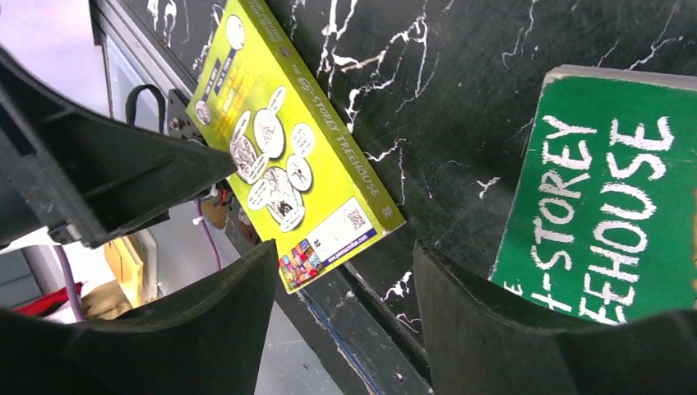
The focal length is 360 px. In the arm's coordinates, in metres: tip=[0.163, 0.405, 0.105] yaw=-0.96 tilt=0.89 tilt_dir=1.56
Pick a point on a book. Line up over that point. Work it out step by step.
Book: pixel (596, 258)
Where the gripper would land: (441, 188)
Gap right in the picture ≈ 0.084 m
Gap up in the picture ≈ 0.000 m
Picture right, in the arm's axes = (cos(yaw), sin(yaw)) = (cos(-0.96), sin(-0.96)) = (0.574, -0.819)
Picture up, in the arm's axes = (-sin(yaw), cos(yaw)) = (0.819, 0.574)
Move = gap right * picture right + gap up * picture up = 0.084 * (0.574, -0.819) + 0.000 * (0.819, 0.574) = (0.048, -0.069) m
Goal = tip + move = (0.163, 0.405) + (0.048, -0.069) = (0.211, 0.336) m
Distance to move = sqrt(0.048^2 + (-0.069)^2) = 0.084 m
Lined up already (within 0.02 m)? 0.084 >= 0.02, so no
